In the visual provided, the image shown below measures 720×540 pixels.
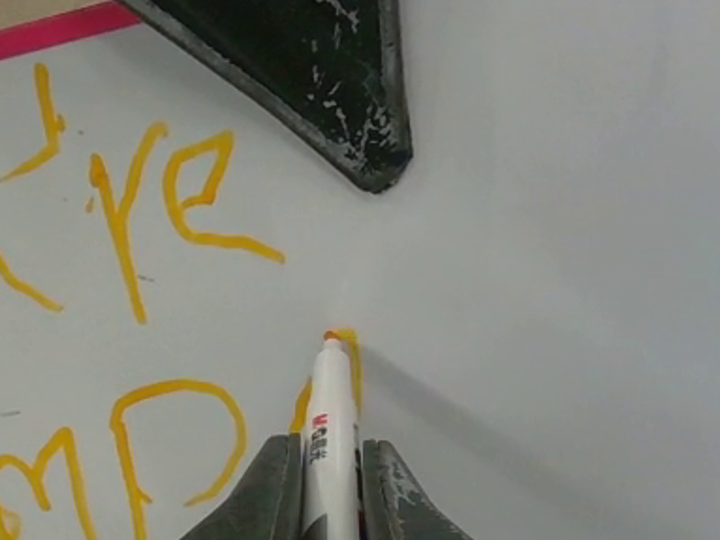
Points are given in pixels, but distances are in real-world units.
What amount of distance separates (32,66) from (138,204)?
0.034 meters

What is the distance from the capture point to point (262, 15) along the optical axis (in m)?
0.152

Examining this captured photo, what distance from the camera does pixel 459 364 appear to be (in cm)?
18.2

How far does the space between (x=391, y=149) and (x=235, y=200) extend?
36 millimetres

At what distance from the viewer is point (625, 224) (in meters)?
0.170

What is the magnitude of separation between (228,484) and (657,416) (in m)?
0.102

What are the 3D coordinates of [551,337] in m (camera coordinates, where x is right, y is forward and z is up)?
(0.042, 0.179, -0.015)

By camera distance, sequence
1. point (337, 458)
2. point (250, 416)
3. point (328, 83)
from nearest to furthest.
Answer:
point (337, 458) < point (328, 83) < point (250, 416)

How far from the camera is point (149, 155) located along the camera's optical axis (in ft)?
0.568

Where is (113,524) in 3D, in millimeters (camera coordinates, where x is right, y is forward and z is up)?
(-63, 205, -65)

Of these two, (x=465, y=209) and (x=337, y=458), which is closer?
(x=337, y=458)

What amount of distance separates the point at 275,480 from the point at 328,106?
7.6 cm

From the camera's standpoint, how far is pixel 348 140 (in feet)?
0.531

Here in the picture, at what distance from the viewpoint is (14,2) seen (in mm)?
539

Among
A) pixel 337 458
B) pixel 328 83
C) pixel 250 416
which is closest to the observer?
pixel 337 458

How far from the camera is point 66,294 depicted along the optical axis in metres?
0.185

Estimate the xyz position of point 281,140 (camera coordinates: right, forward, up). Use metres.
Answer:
(-0.016, 0.170, 0.026)

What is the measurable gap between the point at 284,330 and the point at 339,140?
4.6cm

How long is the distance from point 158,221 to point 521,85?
81mm

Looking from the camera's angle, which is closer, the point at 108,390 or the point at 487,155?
the point at 487,155

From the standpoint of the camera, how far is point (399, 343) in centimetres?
18.2

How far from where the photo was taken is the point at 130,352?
188mm

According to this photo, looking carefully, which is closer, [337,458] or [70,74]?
[337,458]
